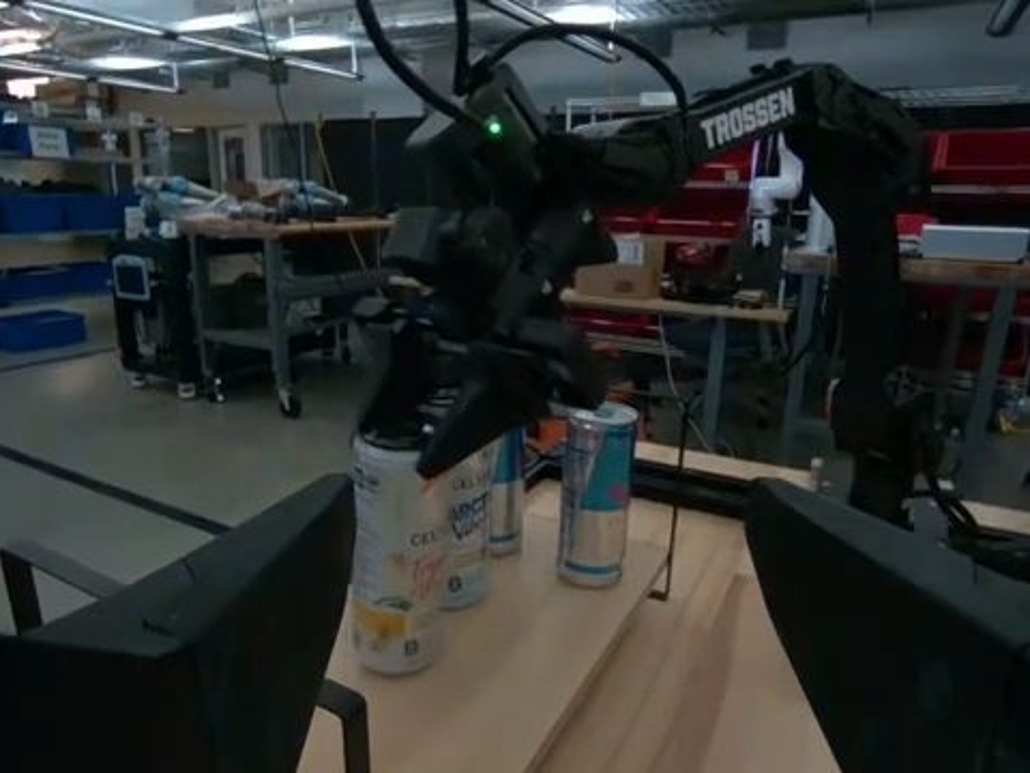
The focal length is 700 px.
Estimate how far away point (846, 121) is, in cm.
52.1
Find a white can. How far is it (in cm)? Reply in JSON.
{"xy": [400, 505], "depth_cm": 39.5}
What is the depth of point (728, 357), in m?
3.347
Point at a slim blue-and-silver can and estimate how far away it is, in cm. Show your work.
Position in the image: (599, 443)
Opposite edges: (562, 490), (628, 497)
Size in the image = √((628 - 562)² + (497 - 490)²) = 66 px
Actual size ≈ 4.9 cm
Distance = focal length · actual size / size in the image = 700 · 4.9 / 66 = 52.0 cm
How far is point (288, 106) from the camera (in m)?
5.204
